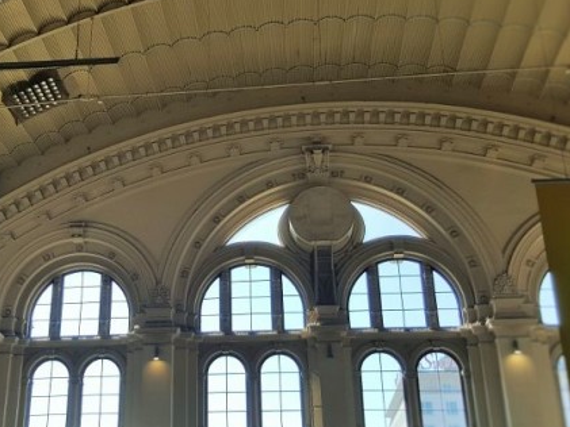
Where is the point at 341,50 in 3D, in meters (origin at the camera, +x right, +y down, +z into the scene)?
(1.25, -3.67, 17.98)

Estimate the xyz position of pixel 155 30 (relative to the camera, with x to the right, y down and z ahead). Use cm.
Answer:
(-277, -391, 1653)

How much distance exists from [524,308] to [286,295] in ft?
16.9

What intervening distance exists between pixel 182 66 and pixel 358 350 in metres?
7.51

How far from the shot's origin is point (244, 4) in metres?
16.3

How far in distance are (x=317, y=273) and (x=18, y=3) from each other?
864 centimetres

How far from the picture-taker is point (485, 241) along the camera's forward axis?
18193 millimetres

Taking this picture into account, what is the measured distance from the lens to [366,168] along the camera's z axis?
1909cm

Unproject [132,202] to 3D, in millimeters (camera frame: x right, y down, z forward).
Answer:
(-3754, -285, 18954)

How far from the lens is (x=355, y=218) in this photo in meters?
18.5

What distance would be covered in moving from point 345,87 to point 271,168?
265 cm

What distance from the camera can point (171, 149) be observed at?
751 inches

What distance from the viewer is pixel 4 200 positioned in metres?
18.6

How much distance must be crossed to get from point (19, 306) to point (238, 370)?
551 centimetres

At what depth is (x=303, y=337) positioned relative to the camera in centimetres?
1762

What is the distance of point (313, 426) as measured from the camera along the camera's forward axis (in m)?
16.8

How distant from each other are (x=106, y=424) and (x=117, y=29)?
868 cm

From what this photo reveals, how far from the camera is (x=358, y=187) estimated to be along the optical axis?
19097 millimetres
